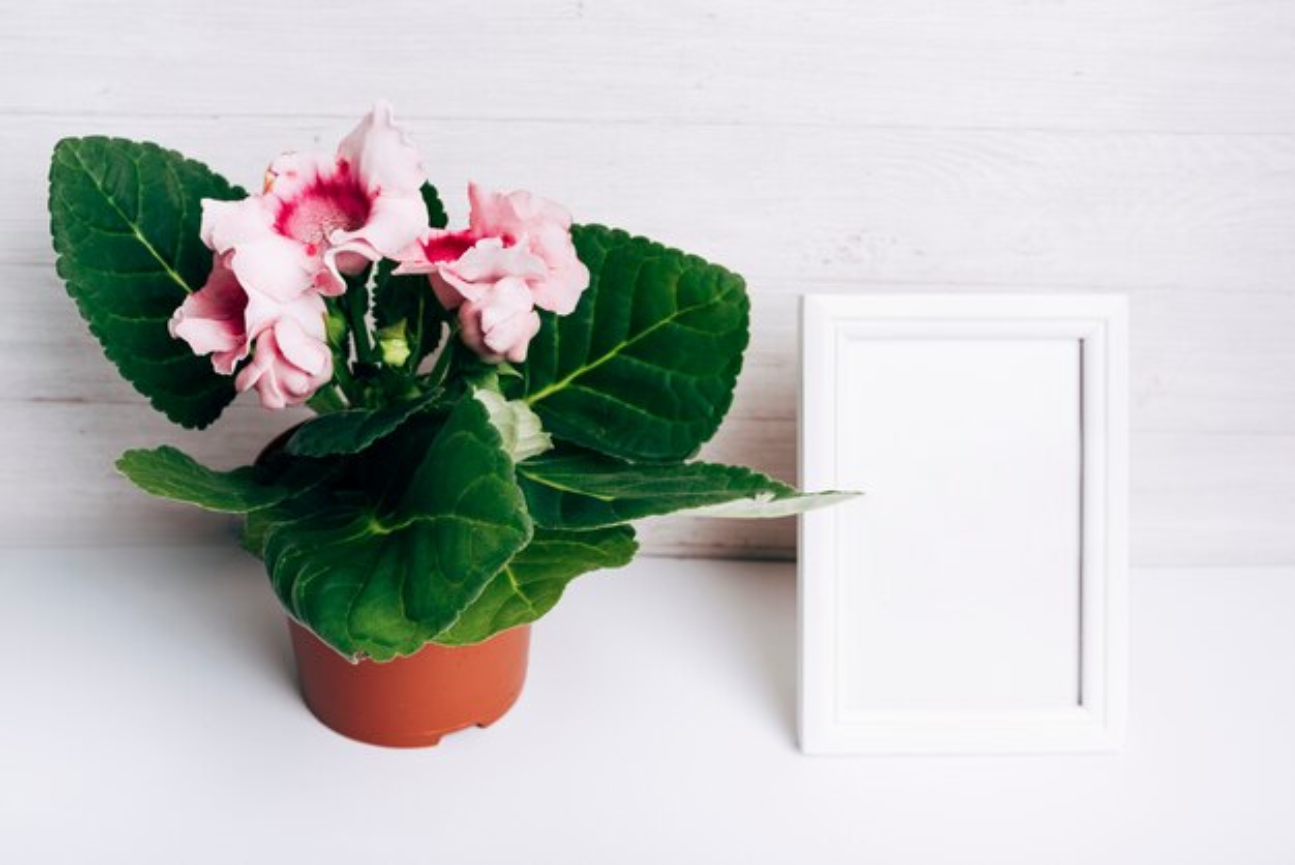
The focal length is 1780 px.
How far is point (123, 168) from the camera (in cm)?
70.8
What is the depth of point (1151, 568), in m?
0.910
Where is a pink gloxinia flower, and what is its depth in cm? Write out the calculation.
Location: (323, 214)
Edges: (230, 263), (420, 162)
Apparent span = sqrt((420 - 230)^2 + (263 - 162)^2) = 215 px
True span: about 8.0 cm
Distance = focal length * true span / apparent span = 1780 * 8.0 / 215 = 66.2 cm
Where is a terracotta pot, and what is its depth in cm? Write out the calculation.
Location: (406, 681)
Edges: (294, 652), (509, 706)
Apparent span = sqrt((509 - 294)^2 + (706 - 652)^2) = 222 px
True span: about 9.0 cm
Distance = focal length * true span / apparent span = 1780 * 9.0 / 222 = 72.2 cm
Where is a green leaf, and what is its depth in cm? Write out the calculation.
Location: (650, 489)
Edges: (522, 489), (849, 497)
Apparent span = sqrt((849 - 522)^2 + (497 - 489)^2) = 327 px
True span: about 12.4 cm
Distance = focal length * true span / apparent span = 1780 * 12.4 / 327 = 67.5 cm
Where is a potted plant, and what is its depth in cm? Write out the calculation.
Location: (410, 396)
Edges: (50, 191), (782, 514)
Apparent span = sqrt((782 - 50)^2 + (514 - 191)^2) = 800 px
True span: about 30.7 cm
Distance = focal length * true span / apparent span = 1780 * 30.7 / 800 = 68.3 cm
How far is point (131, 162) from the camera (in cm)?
70.9
